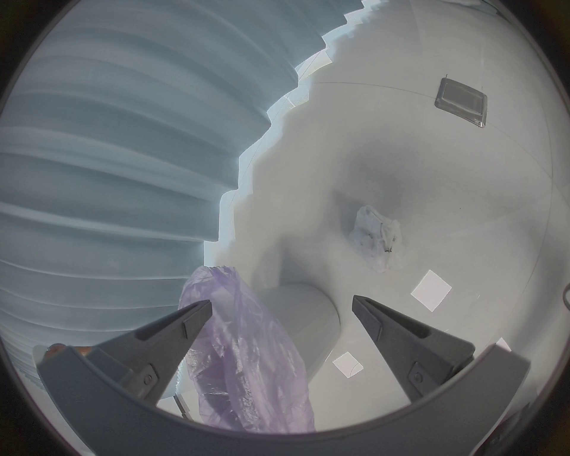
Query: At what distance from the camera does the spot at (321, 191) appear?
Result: 33.4 cm.
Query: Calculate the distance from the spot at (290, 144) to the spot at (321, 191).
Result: Roughly 18.0 cm in a straight line.
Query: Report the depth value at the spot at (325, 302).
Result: Somewhere near 28.2 cm.
